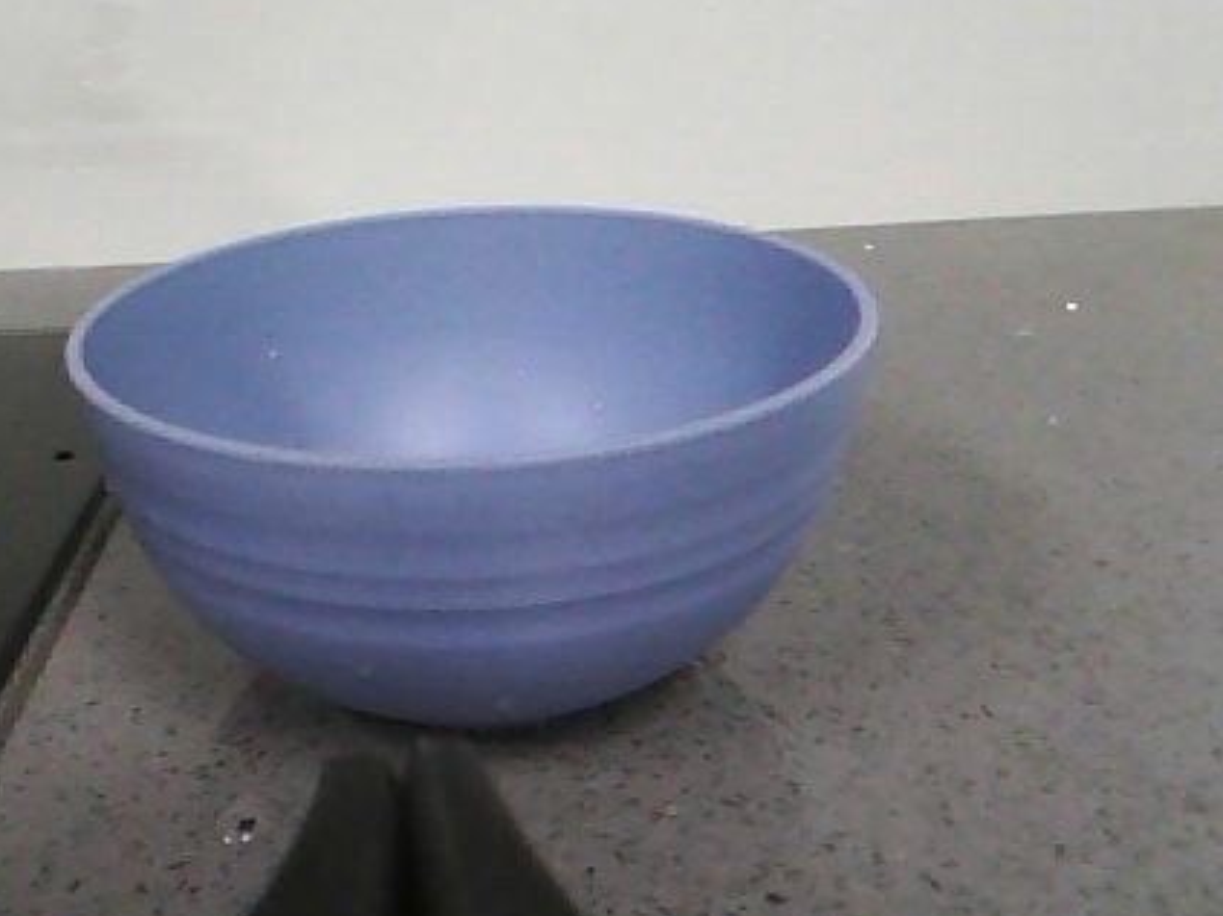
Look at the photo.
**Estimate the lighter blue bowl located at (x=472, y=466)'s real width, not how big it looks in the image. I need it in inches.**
4.8 inches

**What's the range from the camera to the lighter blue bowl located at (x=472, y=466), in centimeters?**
20.1 centimeters

